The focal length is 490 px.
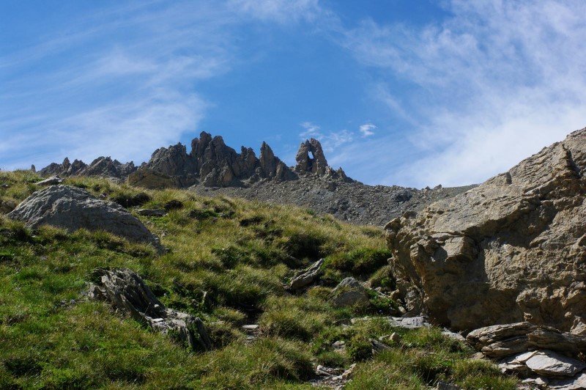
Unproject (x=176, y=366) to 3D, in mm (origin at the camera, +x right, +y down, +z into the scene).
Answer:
(-1826, 2685, 7594)

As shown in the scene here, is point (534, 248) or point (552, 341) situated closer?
point (552, 341)

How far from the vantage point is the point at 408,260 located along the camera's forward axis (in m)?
12.5

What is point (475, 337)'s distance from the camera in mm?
9508

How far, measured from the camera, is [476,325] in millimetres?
10430

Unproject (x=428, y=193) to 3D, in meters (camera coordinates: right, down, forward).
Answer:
(19.02, -0.26, 68.00)

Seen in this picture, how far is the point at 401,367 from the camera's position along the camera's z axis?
8289 millimetres

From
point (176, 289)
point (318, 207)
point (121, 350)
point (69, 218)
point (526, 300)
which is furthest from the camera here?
point (318, 207)

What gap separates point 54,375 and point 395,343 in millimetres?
6098

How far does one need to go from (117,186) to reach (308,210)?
9.46 m

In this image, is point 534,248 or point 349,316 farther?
point 349,316

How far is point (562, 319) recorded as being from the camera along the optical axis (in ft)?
30.0

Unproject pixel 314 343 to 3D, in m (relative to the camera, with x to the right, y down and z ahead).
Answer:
(0.45, 3.06, 10.02)

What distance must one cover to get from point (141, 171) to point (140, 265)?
81.0 feet

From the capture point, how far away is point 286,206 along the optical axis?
82.8ft

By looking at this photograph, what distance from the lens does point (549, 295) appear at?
9.34 metres

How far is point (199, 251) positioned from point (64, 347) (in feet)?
24.4

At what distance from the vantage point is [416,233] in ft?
39.7

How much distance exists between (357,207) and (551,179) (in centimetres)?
5525

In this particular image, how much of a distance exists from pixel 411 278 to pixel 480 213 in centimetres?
242

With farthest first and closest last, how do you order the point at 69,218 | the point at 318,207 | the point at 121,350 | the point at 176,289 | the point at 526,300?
the point at 318,207
the point at 69,218
the point at 176,289
the point at 526,300
the point at 121,350

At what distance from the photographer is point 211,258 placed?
1431 cm

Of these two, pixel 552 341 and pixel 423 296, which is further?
pixel 423 296
